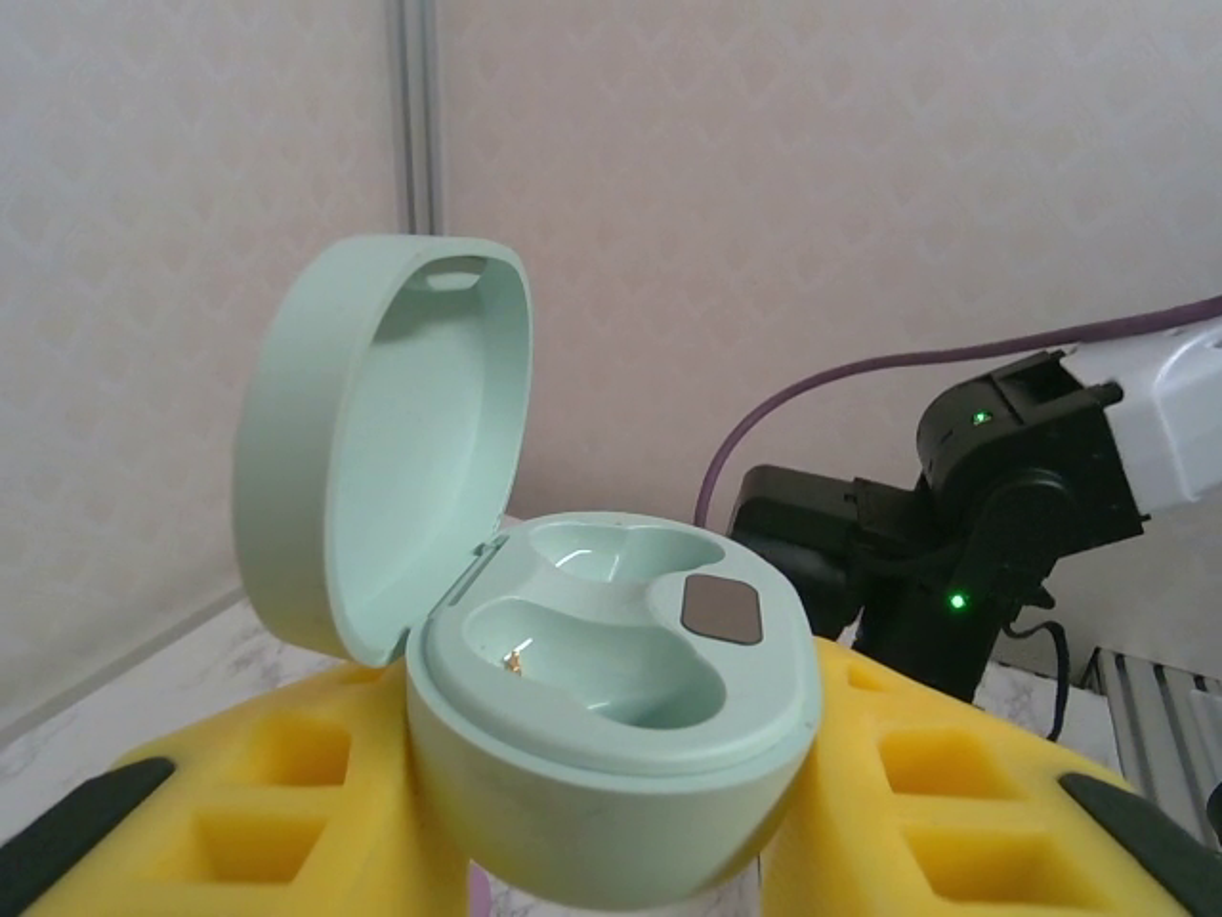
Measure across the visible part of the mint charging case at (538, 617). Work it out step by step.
True size: about 6.8 cm
Edges: (280, 308), (744, 864)
Size in pixels = sqrt((744 - 280)^2 + (864 - 308)^2) = 724 px
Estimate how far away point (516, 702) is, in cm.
6.8
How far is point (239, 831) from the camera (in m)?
0.060
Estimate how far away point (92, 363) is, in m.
0.531
